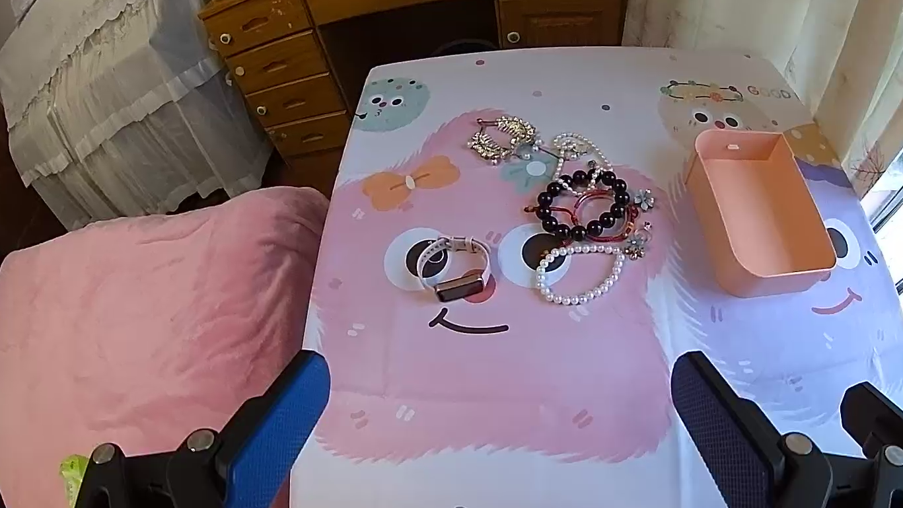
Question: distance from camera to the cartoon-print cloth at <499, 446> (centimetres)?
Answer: 29.4 cm

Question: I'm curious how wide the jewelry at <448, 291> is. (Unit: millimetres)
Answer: 71 mm

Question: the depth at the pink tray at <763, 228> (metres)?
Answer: 0.367 m

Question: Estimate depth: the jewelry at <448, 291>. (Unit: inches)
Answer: 13.8 in

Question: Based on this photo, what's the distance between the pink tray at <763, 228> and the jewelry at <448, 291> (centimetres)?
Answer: 33.3 cm

